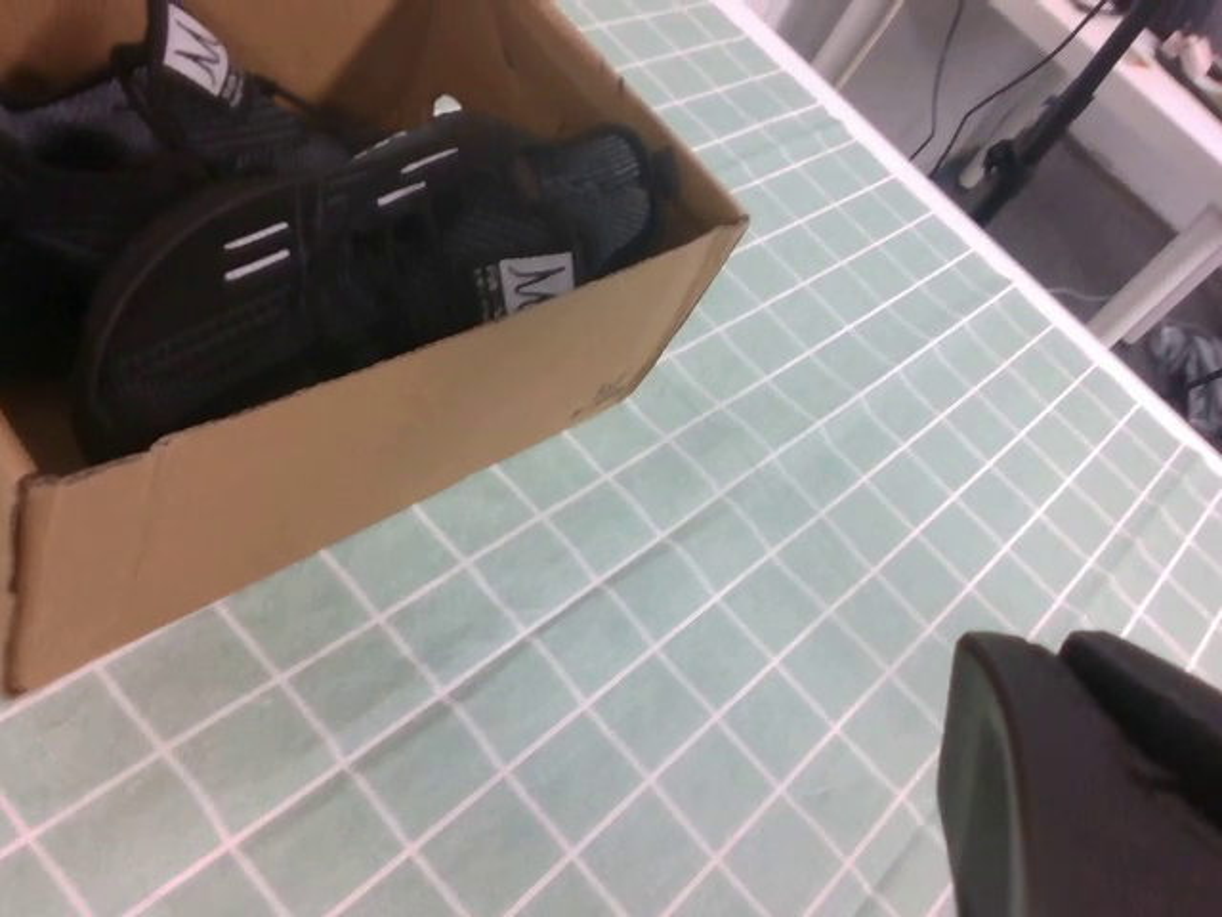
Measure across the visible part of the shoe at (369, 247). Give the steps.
Actual span: about 24.1 cm
Edges: (80, 353), (643, 147)
Apparent span = sqrt((643 - 80)^2 + (353 - 147)^2) = 600 px
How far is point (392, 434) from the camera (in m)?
0.41
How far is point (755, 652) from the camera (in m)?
0.51
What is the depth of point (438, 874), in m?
0.40
